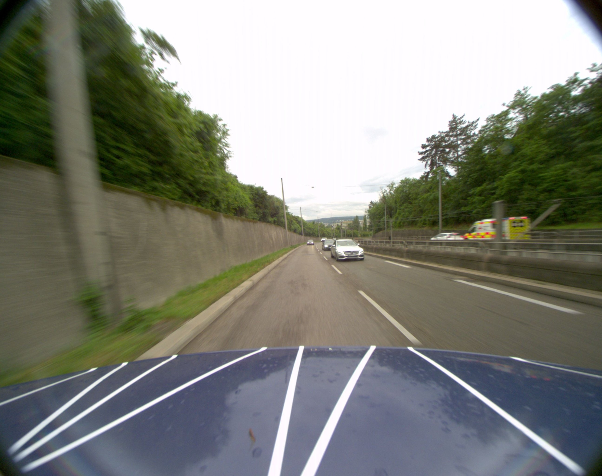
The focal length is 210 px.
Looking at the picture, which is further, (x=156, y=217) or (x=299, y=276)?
(x=299, y=276)

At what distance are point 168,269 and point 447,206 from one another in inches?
1712

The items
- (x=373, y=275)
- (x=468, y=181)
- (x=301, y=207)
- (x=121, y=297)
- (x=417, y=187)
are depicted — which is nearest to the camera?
(x=121, y=297)

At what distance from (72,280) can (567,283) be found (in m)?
9.82

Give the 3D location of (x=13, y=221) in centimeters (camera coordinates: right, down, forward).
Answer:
(-356, -24, 260)

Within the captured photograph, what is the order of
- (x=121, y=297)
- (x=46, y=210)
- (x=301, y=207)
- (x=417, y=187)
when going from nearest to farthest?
1. (x=46, y=210)
2. (x=121, y=297)
3. (x=417, y=187)
4. (x=301, y=207)

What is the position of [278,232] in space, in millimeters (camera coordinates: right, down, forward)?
(-2987, -1016, 26116)

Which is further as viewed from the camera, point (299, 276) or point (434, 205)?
point (434, 205)

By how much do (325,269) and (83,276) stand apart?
8.74 metres

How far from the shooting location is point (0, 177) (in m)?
2.53

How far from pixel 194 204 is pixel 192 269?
5.12 metres

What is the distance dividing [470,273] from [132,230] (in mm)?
10030

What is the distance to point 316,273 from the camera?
971cm

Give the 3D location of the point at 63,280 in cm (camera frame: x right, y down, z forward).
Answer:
(-341, 57, 302)

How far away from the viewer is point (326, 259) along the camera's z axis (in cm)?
1595

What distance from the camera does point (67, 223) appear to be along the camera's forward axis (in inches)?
125

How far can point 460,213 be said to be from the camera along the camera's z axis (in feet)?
110

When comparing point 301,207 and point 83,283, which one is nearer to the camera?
point 83,283

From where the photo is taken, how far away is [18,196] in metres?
2.68

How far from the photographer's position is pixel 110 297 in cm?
374

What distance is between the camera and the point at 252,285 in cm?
721

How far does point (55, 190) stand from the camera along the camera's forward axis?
315cm

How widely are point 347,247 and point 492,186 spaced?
26508 mm
